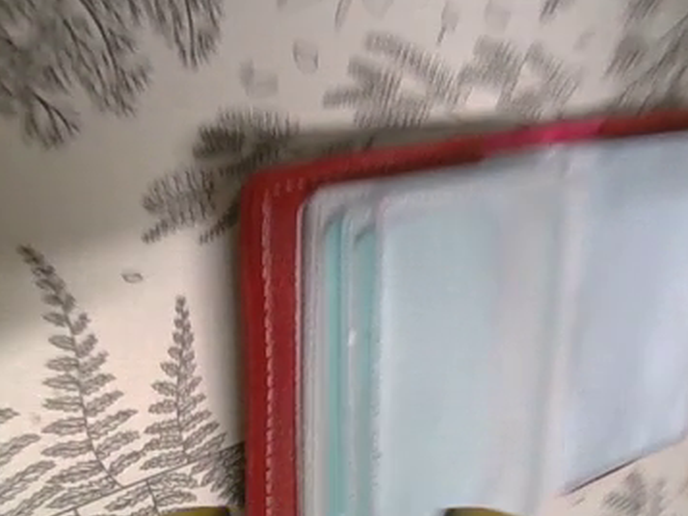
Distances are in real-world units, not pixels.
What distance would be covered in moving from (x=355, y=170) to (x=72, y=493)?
0.076 m

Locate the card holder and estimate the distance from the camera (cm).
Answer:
[473, 362], 16.4 cm

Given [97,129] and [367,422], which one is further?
[367,422]

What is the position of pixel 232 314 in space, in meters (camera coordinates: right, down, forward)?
(-0.021, 0.011, 0.138)

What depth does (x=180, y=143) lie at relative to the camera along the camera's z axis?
4.89 inches

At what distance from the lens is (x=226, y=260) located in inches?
5.31

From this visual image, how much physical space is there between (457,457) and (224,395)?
0.193 feet

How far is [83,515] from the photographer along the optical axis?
0.429 feet

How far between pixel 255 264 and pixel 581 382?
105 millimetres

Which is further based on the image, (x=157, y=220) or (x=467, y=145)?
(x=467, y=145)

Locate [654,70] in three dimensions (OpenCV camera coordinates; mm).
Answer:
(79, -48, 193)

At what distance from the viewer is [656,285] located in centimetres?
20.2

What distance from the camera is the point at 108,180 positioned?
0.119 meters

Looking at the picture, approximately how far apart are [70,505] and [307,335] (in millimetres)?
51

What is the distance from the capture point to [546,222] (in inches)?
6.63

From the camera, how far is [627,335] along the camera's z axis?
0.657ft

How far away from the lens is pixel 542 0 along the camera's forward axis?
0.165 meters

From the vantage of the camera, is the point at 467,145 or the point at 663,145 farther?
the point at 663,145
